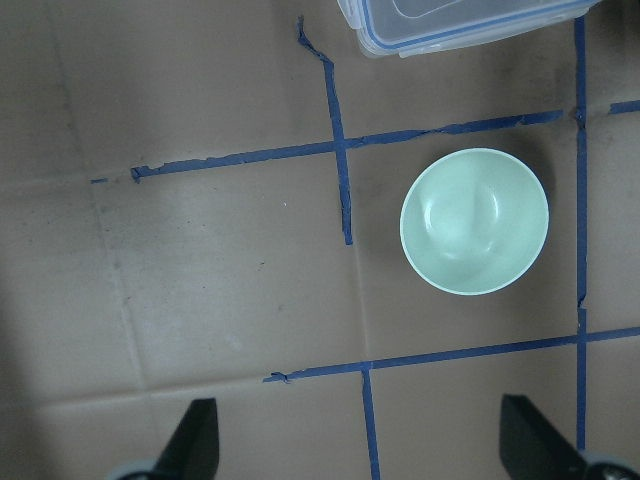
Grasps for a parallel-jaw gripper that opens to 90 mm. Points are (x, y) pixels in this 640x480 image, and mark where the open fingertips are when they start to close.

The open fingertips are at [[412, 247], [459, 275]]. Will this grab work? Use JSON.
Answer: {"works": false, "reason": "too_narrow"}

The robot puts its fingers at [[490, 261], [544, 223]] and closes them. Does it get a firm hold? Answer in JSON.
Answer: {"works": false, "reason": "slips"}

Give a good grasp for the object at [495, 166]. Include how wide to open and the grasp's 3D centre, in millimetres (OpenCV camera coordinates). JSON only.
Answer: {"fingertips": [[420, 285], [451, 237]], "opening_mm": 57, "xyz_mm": [109, 24, 458]}

